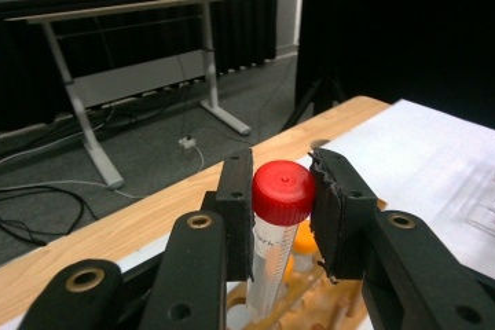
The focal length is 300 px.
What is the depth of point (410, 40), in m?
1.134
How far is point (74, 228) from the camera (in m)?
1.192
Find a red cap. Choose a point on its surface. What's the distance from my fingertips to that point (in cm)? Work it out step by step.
Where the fingertips would meet: pixel (279, 185), depth ≈ 11.4 cm
Red cap: pixel (283, 182), depth ≈ 9.0 cm
Forward = object depth - fingertip depth = 9.0 - 11.4 = -2.4 cm
Right of the fingertips ≈ -0.1 cm
Down from the fingertips ≈ -0.2 cm
Straight-line distance = √(forward² + right² + down²) = √((-2.4)² + (-0.1)² + (-0.2)²) = 2.4 cm
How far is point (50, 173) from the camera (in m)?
1.472
